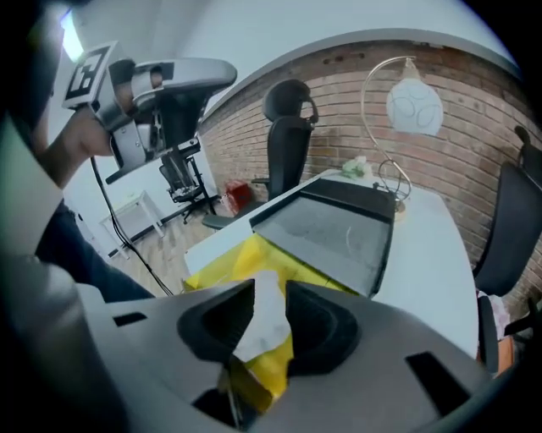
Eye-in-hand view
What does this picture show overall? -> A gripper's fisheye view shows a white table with a dark tray-like object, yellow material and a lamp, with office chairs and a brick wall behind and another hand-held gripper at the left.
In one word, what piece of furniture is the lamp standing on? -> Table
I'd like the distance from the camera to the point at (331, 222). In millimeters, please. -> 196
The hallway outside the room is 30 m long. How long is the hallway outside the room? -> The hallway is 30 m long.
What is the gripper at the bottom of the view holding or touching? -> Yellow and white material
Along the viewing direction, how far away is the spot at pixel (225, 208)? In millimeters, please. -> 2053
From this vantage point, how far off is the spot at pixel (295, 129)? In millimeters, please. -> 372
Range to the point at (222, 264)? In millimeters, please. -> 192
